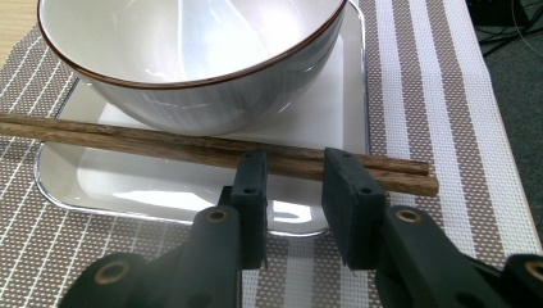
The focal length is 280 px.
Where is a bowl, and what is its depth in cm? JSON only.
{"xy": [202, 66], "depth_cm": 13.3}
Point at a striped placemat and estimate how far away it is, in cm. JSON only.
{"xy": [436, 119], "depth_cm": 14.8}
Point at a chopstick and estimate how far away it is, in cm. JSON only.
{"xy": [400, 175], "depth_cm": 9.8}
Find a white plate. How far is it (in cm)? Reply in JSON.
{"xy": [91, 180], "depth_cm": 14.0}
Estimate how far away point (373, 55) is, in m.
0.17
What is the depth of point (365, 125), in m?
0.13
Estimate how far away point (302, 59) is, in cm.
8.8
